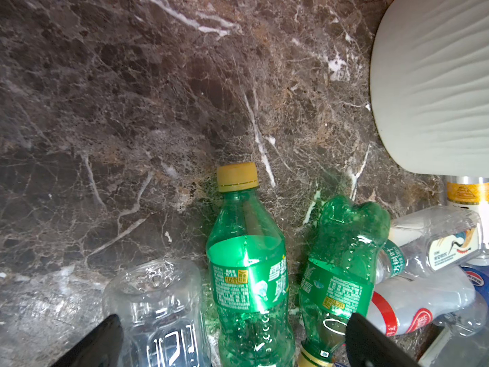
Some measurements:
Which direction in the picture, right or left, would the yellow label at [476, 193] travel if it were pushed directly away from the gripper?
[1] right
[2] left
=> 1
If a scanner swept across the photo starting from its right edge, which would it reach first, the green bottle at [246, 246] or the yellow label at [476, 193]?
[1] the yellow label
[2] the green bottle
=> 1
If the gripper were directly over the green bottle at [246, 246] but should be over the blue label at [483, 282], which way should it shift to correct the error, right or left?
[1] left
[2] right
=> 2
